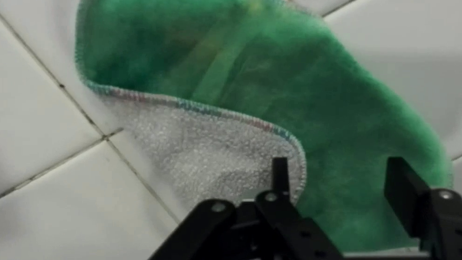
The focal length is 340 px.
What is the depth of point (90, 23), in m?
0.141
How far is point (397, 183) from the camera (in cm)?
15.0
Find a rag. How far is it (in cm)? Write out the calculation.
Pixel: (256, 64)
Endpoints: (75, 51), (450, 172)
Span in pixels = sqrt((450 - 75)^2 + (172 - 51)^2) = 394 px
Real span ≈ 19.4 cm
Distance = focal length * real span / span in pixels = 340 * 19.4 / 394 = 16.7 cm
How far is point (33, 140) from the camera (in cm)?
17.0
